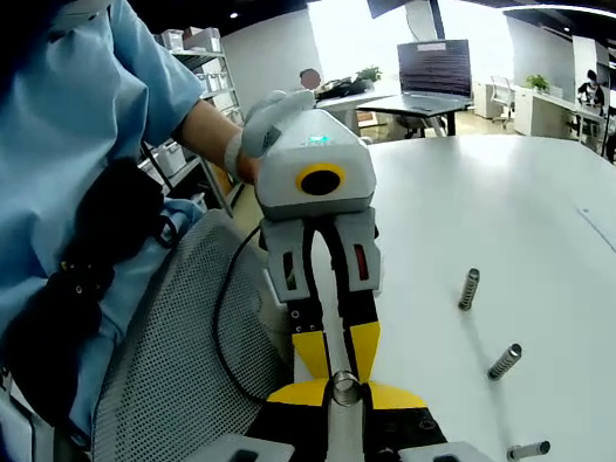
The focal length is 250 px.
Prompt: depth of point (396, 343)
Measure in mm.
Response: 227

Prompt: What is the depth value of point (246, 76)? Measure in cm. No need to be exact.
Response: 340

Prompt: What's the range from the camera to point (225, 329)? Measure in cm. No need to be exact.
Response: 25

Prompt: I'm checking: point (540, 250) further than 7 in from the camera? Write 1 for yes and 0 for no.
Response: 1

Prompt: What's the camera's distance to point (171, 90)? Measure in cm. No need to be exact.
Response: 24

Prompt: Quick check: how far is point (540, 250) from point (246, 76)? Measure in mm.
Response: 4295

